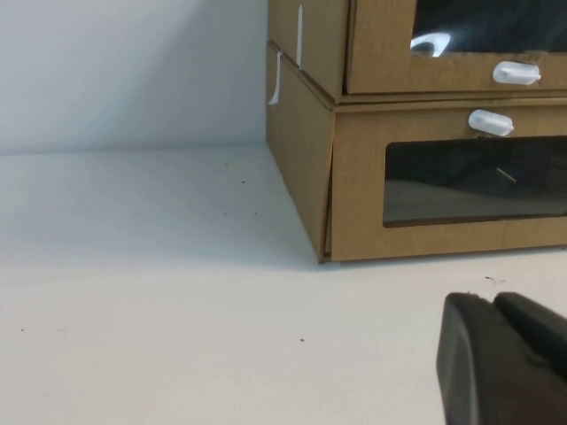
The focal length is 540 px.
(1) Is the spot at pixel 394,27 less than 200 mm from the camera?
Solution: No
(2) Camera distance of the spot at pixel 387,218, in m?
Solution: Approximately 0.518 m.
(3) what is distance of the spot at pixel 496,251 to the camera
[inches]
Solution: Approximately 21.2 in.
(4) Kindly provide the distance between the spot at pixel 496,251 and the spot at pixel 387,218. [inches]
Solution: Around 4.7 in, point to point.
